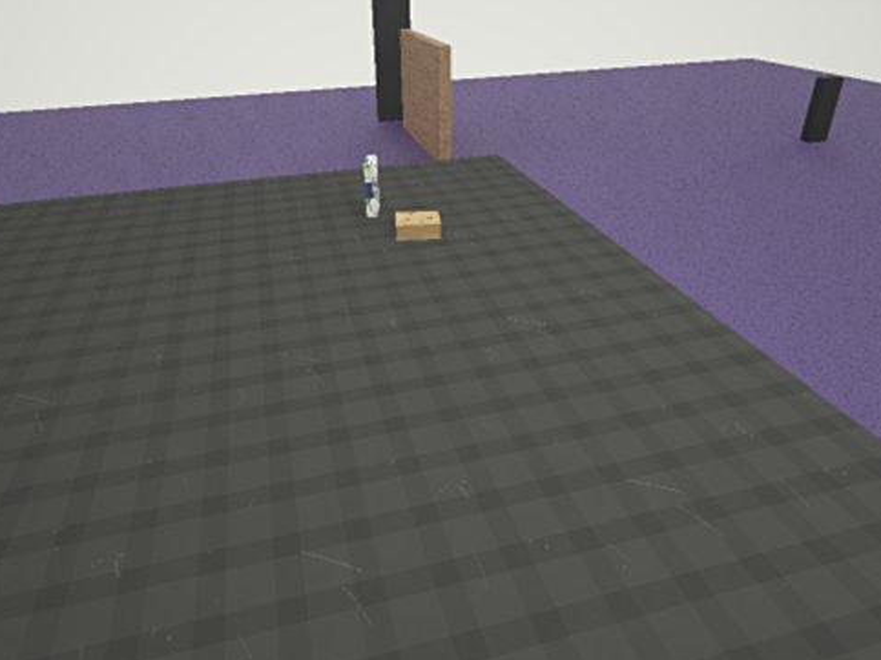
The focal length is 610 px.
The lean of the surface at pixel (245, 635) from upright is 90 deg.
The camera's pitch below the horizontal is 33 deg.
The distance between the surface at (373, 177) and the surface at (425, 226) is 12 cm.
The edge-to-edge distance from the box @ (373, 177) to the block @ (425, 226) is 5 cm.
